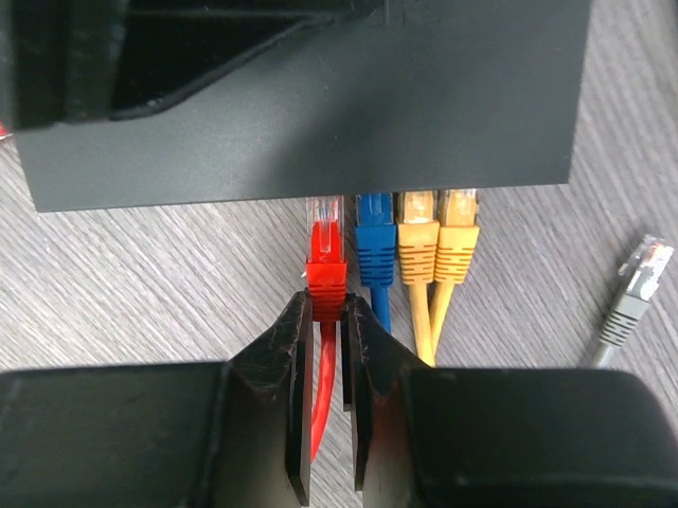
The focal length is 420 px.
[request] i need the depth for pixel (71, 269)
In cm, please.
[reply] 15.3 cm.
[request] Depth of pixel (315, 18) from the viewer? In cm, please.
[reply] 8.9 cm.
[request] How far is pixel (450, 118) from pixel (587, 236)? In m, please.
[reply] 0.080 m.
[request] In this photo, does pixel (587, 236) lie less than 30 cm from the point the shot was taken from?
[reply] Yes.
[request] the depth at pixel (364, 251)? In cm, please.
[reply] 13.6 cm.
